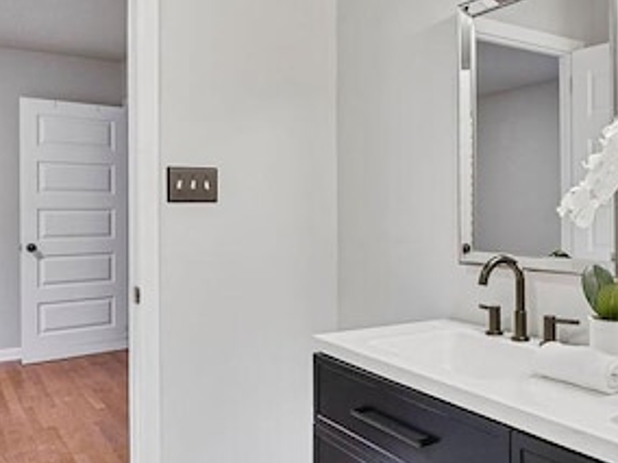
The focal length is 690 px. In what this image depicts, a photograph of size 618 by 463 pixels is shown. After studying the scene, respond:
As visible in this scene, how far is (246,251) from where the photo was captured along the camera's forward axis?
2.65 meters

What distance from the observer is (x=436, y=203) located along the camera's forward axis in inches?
88.2

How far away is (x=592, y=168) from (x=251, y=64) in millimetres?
1506

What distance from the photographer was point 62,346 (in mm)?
5942

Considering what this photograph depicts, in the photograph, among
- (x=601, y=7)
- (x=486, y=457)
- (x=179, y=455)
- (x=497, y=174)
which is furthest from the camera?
(x=179, y=455)

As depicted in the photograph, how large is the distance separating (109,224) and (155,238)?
3.82 metres

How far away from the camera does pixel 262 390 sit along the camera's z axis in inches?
106

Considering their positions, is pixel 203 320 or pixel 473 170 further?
pixel 203 320

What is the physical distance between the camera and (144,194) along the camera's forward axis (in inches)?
96.9

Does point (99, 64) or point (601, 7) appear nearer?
point (601, 7)

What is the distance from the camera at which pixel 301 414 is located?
277 cm

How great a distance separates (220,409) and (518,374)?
4.34ft

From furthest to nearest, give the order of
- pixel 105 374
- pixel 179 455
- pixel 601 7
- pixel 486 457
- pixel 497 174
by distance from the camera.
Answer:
pixel 105 374
pixel 179 455
pixel 497 174
pixel 601 7
pixel 486 457

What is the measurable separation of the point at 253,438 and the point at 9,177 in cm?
396

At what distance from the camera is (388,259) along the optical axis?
2.50 m

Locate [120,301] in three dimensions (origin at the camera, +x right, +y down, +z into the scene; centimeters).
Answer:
(-152, 58, 626)

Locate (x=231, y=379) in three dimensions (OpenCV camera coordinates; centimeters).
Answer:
(-26, 54, 263)

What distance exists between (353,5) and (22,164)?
12.6ft

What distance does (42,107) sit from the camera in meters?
5.79

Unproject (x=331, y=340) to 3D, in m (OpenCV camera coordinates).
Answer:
(0.07, 0.29, 1.86)

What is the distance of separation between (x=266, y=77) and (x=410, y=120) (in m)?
0.61

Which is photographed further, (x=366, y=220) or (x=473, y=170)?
(x=366, y=220)

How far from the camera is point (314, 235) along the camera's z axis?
279cm
